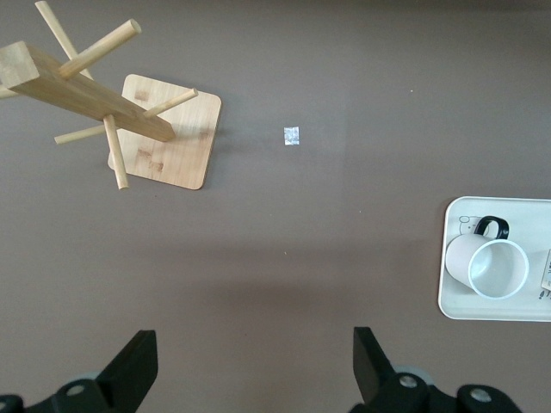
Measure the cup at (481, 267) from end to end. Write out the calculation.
Actual size: about 9.5 cm
Opposite edges: (462, 282), (514, 243)
Apparent size = sqrt((514 - 462)^2 + (282 - 243)^2) = 65 px
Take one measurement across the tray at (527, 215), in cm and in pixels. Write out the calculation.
Actual size: about 21.8 cm
Opposite edges: (494, 319), (497, 198)
Apparent size = sqrt((497 - 494)^2 + (319 - 198)^2) = 121 px
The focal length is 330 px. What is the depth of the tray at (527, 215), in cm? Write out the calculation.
Distance from the camera = focal length * actual size / apparent size = 330 * 21.8 / 121 = 59.5 cm
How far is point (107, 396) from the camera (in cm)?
10.9
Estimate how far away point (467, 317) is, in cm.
59.1
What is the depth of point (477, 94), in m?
0.562
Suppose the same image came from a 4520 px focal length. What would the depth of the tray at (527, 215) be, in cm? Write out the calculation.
Distance from the camera = focal length * actual size / apparent size = 4520 * 21.8 / 121 = 814.3 cm
